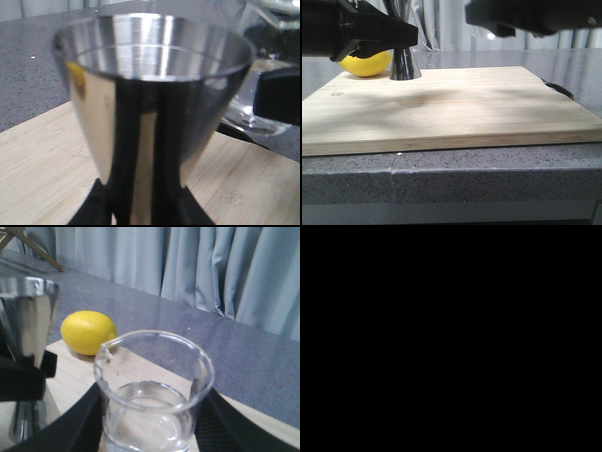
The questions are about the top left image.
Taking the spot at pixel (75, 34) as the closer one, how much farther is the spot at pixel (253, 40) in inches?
3.4
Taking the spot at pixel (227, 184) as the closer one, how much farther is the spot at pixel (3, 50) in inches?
8.7
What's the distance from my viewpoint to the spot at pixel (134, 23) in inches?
4.0
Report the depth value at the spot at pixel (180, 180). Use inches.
3.6
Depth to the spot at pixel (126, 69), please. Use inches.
4.1
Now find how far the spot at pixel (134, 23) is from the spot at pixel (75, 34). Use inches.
0.7
